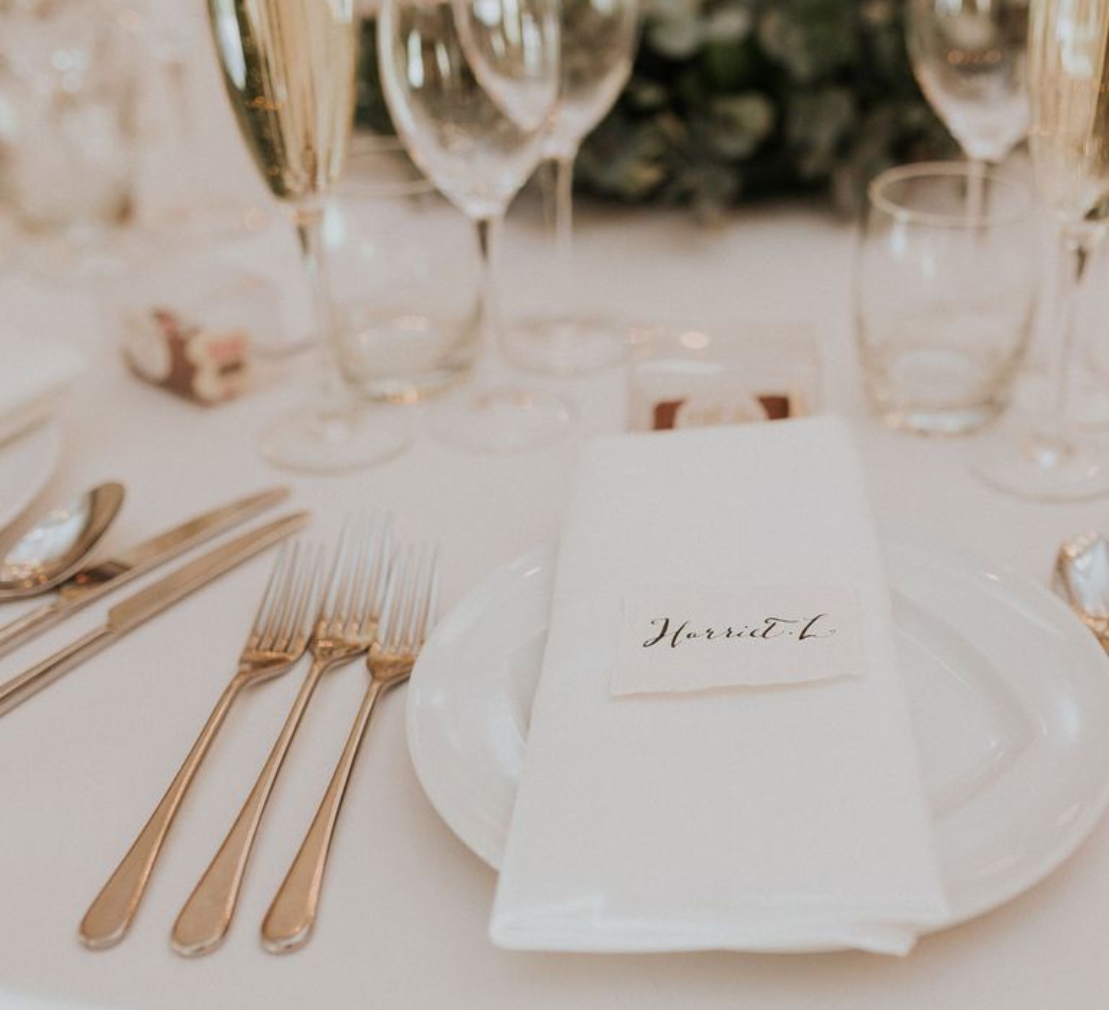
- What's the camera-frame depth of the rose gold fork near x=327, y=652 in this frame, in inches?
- It's 28.2 inches away.
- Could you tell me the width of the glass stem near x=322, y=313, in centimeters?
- 1.0 centimeters or so.
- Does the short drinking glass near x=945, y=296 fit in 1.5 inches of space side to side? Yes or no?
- no
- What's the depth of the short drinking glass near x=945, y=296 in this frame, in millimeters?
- 884 millimeters.
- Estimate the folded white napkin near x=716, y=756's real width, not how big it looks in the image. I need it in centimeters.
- About 15.8 centimeters, judging by the image.
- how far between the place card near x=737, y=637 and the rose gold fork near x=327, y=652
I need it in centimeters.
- 16.3 centimeters
